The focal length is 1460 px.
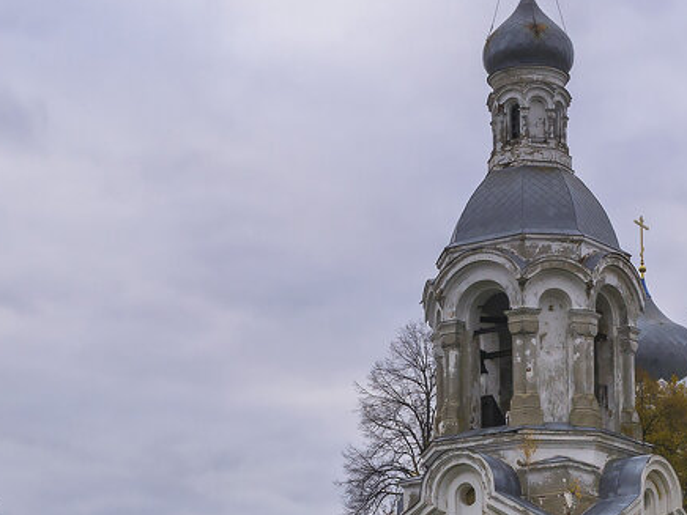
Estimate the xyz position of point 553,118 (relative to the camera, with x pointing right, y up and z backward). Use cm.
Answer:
(421, 275, -2908)

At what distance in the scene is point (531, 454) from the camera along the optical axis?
25.7 metres

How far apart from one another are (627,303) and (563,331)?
1920mm

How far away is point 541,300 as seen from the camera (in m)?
26.5

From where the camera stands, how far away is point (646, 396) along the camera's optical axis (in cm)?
3471

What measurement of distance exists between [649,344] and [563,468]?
18718mm

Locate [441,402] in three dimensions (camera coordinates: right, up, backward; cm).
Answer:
(187, -275, -2742)

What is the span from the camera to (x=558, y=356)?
26354 mm

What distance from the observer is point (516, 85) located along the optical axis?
29227 millimetres

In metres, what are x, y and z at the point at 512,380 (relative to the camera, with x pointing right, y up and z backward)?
(3.17, -2.30, -26.98)

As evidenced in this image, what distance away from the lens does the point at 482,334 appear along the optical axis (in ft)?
92.3

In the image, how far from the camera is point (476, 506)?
2493cm

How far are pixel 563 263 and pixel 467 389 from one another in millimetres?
3102

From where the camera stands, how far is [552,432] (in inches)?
1011

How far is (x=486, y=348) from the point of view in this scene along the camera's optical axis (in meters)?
28.1

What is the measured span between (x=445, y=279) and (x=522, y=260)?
171 centimetres
